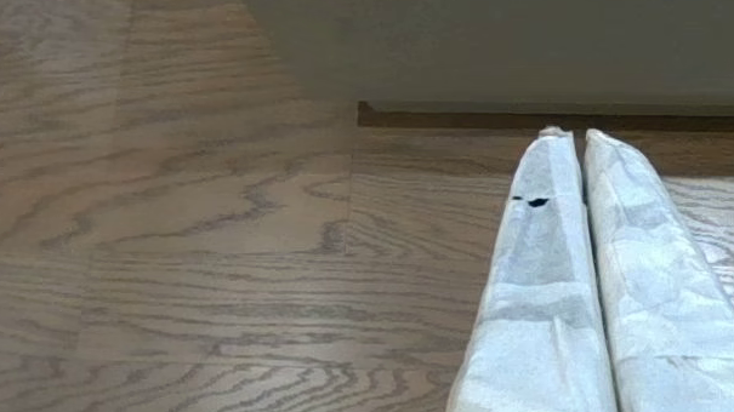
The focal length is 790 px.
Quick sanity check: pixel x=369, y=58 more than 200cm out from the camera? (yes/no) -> No.
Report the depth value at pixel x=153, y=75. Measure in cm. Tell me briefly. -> Pixel x=153, y=75 appears at a camera distance of 107.3cm.
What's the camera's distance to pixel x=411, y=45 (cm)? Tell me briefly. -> Pixel x=411, y=45 appears at a camera distance of 76.9cm.
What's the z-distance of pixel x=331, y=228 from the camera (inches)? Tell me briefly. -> The depth of pixel x=331, y=228 is 38.2in.
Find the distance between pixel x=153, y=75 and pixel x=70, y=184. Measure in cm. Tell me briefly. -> Measured in 3D, the distance from pixel x=153, y=75 to pixel x=70, y=184 is 16.9cm.
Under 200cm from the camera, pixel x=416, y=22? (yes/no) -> Yes.
